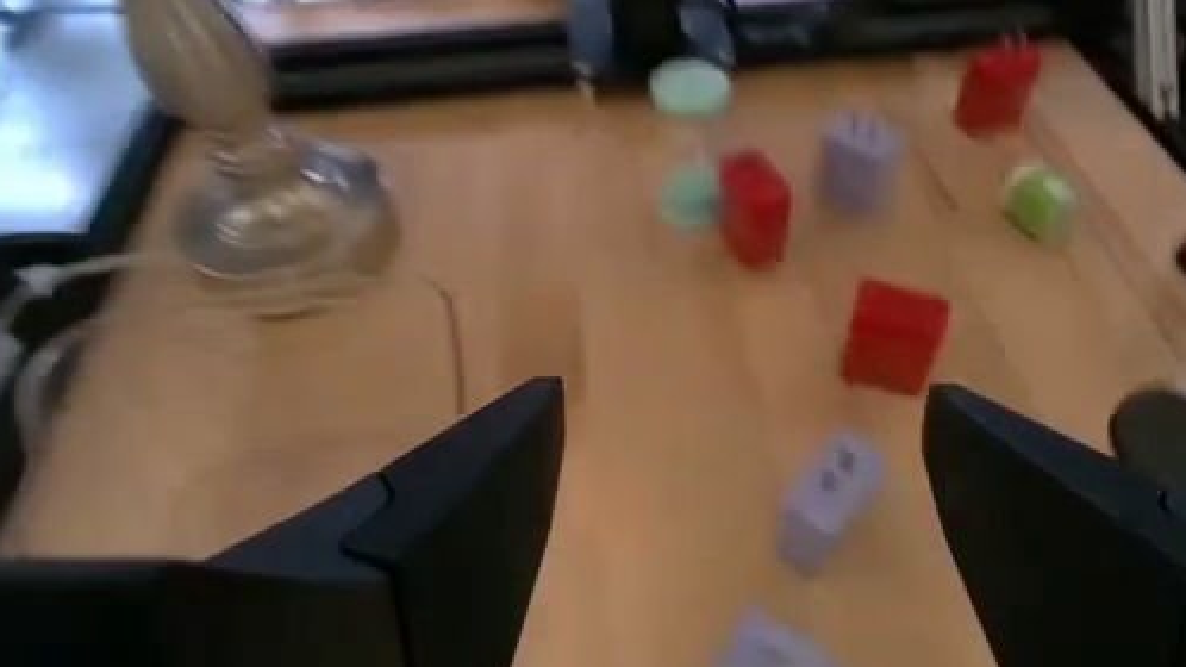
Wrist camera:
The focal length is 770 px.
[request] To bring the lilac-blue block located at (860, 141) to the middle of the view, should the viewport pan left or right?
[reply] Right
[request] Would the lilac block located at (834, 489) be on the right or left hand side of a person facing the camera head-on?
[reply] Left
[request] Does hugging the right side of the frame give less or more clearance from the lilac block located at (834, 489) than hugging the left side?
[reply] Less
